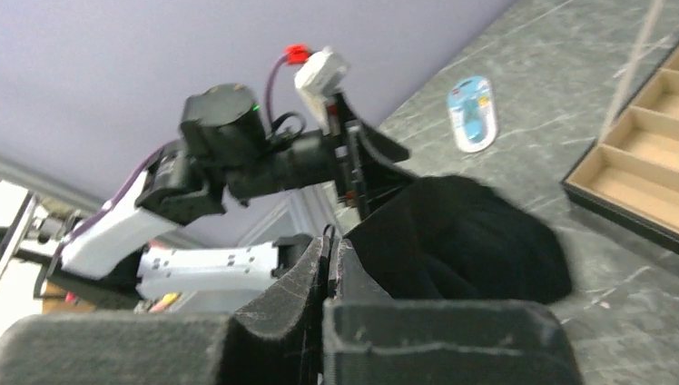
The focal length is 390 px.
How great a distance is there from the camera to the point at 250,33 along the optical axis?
0.644 meters

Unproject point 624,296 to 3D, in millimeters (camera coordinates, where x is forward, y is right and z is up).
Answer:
(419, 314, -114)

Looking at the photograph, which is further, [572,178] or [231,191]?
[572,178]

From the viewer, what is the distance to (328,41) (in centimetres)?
69.1

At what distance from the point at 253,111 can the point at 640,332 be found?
448 millimetres

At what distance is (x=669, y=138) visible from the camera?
1.494ft

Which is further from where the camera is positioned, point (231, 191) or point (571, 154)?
point (571, 154)

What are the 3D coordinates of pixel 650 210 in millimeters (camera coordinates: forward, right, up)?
(436, 356, -20)

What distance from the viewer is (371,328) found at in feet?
0.108

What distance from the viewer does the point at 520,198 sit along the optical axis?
1.799ft

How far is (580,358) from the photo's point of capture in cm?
41.9

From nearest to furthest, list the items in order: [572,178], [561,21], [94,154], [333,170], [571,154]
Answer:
[333,170]
[572,178]
[571,154]
[561,21]
[94,154]

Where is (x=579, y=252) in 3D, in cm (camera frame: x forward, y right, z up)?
(46.8, 29.3, -7.4)

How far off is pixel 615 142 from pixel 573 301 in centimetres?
20.5

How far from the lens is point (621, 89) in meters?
0.455

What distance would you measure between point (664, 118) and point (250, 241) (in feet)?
2.538

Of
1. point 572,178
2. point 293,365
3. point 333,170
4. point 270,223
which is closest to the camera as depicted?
point 293,365

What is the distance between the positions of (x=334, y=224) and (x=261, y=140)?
0.399m

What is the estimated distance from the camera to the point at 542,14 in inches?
26.75

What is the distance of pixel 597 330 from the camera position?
16.52 inches

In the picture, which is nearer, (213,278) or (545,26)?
(213,278)

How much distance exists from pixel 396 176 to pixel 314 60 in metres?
0.133

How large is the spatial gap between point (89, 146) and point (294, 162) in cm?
47.2
